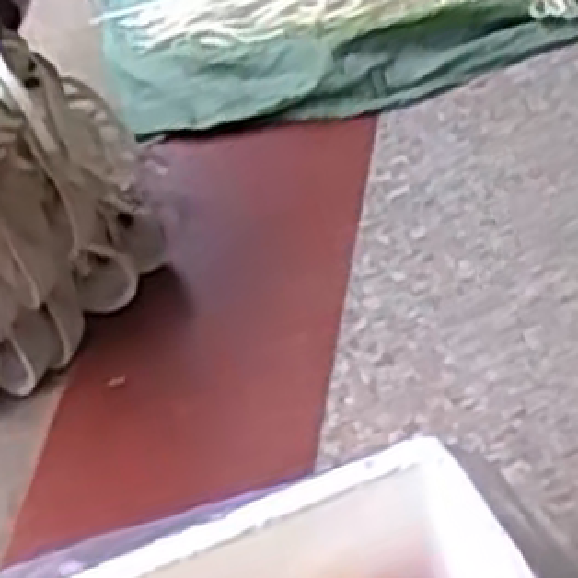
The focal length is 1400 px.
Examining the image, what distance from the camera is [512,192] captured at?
50.05 inches

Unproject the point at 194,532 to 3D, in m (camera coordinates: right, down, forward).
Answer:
(-0.056, 0.144, 0.844)

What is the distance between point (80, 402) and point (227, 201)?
308 millimetres

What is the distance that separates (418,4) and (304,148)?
0.200 metres

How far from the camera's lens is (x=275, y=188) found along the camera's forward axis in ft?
4.572

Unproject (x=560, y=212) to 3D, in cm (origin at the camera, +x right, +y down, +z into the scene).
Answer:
(24.3, -6.8, 124.4)

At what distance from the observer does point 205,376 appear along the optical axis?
1.163 m

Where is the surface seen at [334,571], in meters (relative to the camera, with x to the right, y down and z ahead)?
(0.029, 0.181, 0.906)

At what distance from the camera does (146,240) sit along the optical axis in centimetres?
129.4

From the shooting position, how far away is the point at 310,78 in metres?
1.366

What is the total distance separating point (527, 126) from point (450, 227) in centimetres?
15.4

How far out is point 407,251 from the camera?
123.0cm

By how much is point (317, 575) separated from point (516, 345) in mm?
329

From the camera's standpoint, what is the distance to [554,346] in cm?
114.6

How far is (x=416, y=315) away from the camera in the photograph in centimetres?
117.2

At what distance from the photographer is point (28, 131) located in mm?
1079
